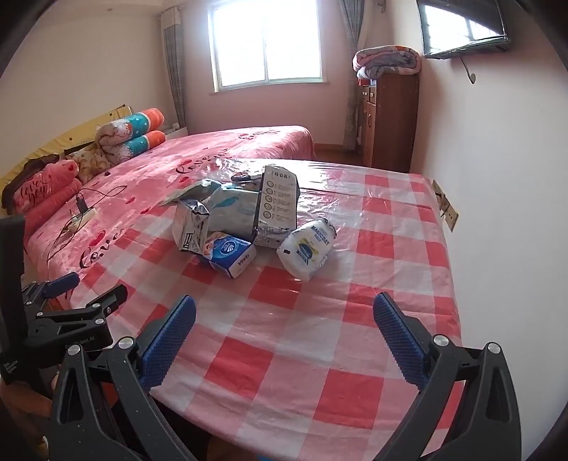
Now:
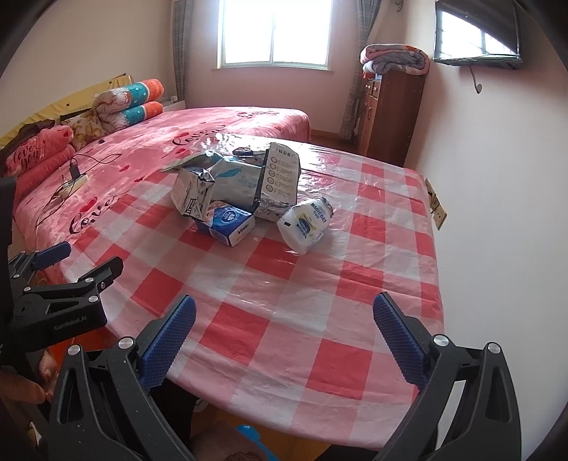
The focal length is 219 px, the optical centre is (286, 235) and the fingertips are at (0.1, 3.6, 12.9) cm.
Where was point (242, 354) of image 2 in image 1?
[248, 389]
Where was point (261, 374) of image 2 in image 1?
[266, 408]
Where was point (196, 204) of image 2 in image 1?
[194, 238]
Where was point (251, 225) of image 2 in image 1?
[252, 254]
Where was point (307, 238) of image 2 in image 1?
[309, 264]
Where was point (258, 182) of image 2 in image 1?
[256, 208]
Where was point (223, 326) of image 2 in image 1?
[227, 361]
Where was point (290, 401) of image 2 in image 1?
[297, 433]
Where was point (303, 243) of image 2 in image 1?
[305, 270]
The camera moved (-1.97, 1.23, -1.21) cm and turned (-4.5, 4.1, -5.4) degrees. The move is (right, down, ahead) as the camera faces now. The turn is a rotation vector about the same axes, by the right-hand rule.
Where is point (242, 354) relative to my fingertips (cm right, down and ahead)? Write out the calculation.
Same point in image 1: (248, 389)
Lens distortion: too large to triangulate
Depth by eye ≈ 19.0 cm
Right of the camera ≈ -4.3 cm
Down from the camera ≈ 11.8 cm
From the fingertips = (right, down, depth) − fingertips = (-4.3, 11.8, 19.0) − (0.1, 3.6, 12.9) = (-4.4, 8.2, 6.1) cm
Between the fingers? no
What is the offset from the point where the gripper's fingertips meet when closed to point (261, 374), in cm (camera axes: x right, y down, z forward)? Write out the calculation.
Same point in image 1: (266, 408)
Lens distortion: too large to triangulate
Depth by eye ≈ 17.7 cm
Right of the camera ≈ -2.4 cm
Down from the camera ≈ 13.3 cm
From the fingertips = (right, down, depth) − fingertips = (-2.4, 13.3, 17.7) − (0.1, 3.6, 12.9) = (-2.5, 9.7, 4.8) cm
Between the fingers? no
